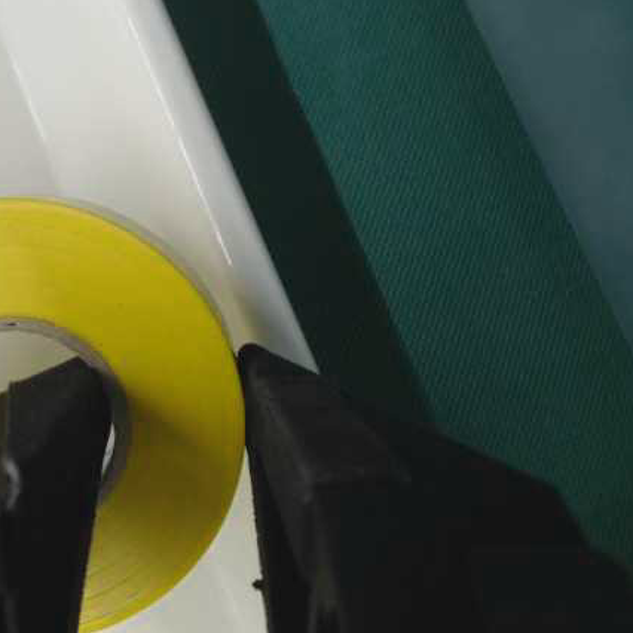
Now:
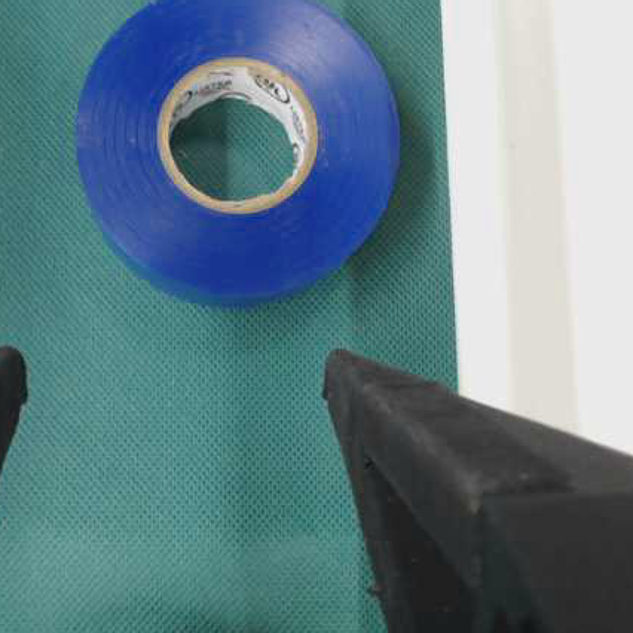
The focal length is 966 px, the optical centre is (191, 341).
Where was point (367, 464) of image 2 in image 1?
on the gripper
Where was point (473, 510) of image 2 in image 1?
on the gripper
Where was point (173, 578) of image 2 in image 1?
out of view
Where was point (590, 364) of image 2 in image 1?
out of view
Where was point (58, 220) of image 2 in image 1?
out of view
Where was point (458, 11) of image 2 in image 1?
out of view
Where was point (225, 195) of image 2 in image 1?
out of view
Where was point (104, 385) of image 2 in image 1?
out of view
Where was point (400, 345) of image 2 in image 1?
out of view
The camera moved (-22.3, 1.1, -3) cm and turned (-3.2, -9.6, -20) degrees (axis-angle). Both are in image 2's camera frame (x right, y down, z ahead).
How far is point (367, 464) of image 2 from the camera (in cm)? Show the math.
In image 1: it moves with the camera, so can't triangulate
Depth ≈ 13.8 cm
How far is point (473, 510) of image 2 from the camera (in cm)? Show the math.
In image 1: it moves with the camera, so can't triangulate
Depth ≈ 9.8 cm
